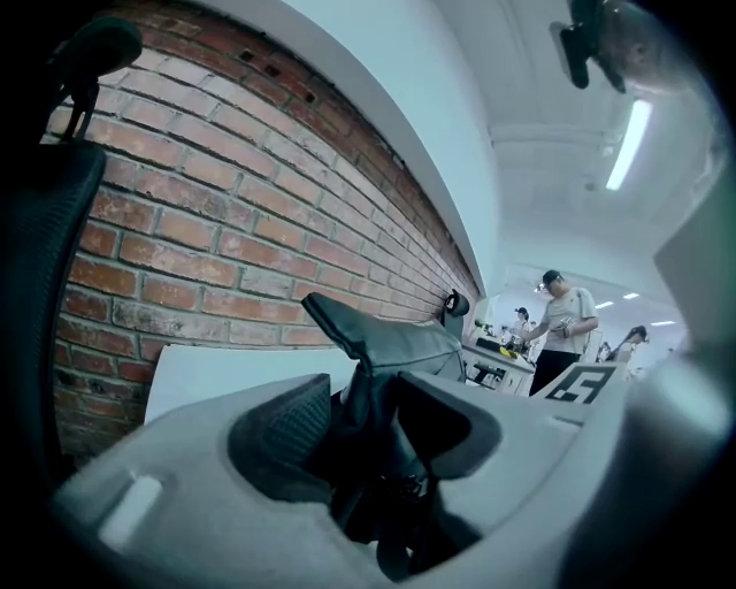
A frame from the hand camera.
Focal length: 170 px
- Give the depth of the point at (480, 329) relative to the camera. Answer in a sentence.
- Its depth is about 168.7 centimeters.
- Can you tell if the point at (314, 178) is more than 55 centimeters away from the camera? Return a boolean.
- false
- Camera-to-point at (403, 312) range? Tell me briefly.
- Roughly 80.1 centimeters from the viewpoint.
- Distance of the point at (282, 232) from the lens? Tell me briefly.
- Depth: 34.8 centimeters.
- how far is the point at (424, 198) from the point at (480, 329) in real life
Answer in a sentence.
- I'd say 161.3 centimeters.
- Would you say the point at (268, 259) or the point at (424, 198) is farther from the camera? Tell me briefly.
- The point at (424, 198), I'd say.
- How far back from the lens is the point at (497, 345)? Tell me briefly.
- Roughly 146.3 centimeters.
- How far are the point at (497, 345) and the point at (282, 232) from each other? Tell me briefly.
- About 198.2 centimeters.
